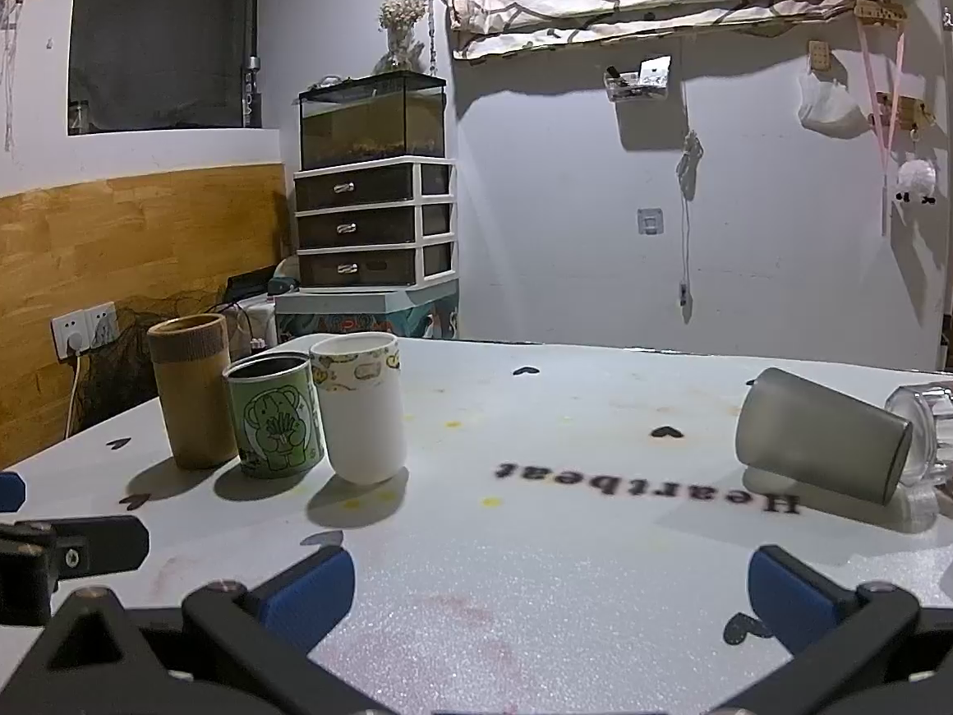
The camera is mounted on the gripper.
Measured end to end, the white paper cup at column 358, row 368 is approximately 11.0 centimeters.
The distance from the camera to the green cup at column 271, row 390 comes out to 41.9 centimeters.
